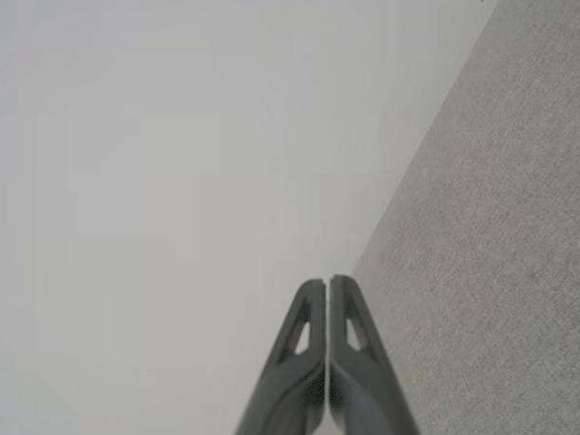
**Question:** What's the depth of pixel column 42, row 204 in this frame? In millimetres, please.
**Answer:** Pixel column 42, row 204 sits about 566 mm away.

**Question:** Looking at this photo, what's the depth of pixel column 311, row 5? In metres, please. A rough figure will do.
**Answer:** Maybe 0.48 m.

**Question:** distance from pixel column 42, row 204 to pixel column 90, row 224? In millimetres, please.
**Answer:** 58 mm

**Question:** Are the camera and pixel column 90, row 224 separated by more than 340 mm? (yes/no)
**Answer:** Yes

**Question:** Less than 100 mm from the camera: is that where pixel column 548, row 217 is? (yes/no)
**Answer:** No

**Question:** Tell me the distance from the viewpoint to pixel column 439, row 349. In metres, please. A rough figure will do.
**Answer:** Around 0.27 m.

